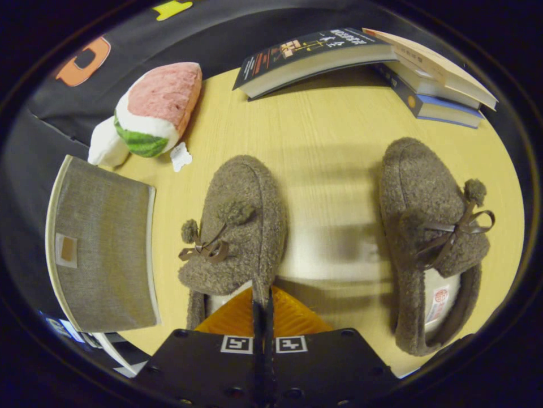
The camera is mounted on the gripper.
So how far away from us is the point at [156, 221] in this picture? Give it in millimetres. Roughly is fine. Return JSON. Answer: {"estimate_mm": 246}
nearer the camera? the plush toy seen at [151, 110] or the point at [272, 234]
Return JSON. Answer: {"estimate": "point at [272, 234]"}
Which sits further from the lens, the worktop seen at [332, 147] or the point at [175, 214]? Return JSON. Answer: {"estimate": "point at [175, 214]"}
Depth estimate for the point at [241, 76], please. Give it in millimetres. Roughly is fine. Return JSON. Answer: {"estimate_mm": 246}
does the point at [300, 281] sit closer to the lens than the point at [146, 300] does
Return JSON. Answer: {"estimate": true}
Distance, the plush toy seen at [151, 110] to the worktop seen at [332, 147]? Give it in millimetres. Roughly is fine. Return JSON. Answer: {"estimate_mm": 269}
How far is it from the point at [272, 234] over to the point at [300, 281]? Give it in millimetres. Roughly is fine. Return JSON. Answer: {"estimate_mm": 69}
